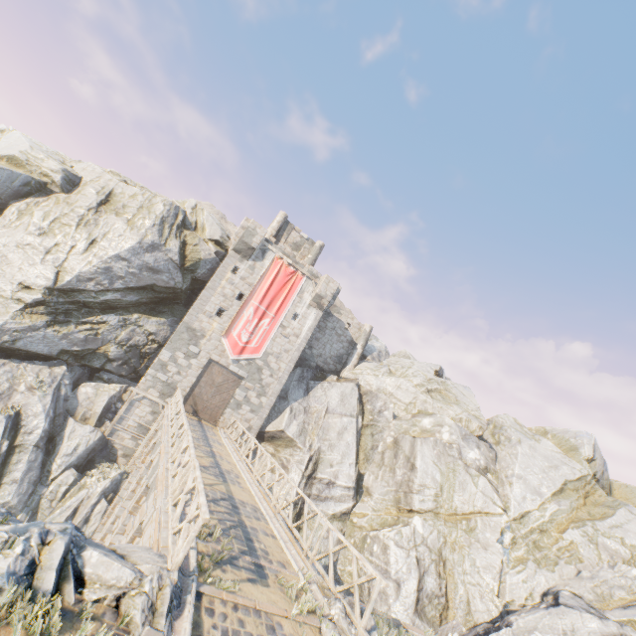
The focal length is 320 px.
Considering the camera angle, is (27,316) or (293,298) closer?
(27,316)

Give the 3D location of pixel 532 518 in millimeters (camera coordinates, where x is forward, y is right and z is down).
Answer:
(19484, 13122, 12269)

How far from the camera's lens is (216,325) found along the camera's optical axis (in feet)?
77.3

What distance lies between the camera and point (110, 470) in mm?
19078

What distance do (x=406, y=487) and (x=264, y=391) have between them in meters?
12.3

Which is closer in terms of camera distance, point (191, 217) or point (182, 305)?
point (182, 305)

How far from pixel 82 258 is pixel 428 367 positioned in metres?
31.7

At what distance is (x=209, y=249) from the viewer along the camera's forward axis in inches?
1019

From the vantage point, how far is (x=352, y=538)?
2153cm

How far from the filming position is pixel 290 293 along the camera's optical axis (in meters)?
26.2

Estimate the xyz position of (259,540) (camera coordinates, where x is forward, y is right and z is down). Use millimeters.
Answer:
(8820, -1612, 6160)

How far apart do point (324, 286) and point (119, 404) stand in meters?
17.4

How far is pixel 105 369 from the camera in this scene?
21453 millimetres

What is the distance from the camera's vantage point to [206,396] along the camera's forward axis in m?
23.1

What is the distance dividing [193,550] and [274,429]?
18.6 meters

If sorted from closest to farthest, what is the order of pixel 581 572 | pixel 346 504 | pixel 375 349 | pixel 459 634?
1. pixel 459 634
2. pixel 581 572
3. pixel 346 504
4. pixel 375 349

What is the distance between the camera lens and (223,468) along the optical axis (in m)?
13.7

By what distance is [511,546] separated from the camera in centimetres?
1847

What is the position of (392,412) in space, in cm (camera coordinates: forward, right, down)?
(2836, 660, 846)

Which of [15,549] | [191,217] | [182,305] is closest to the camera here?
[15,549]

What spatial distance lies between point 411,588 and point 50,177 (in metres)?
35.3

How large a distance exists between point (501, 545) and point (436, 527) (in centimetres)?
354

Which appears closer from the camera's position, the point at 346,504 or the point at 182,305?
the point at 346,504
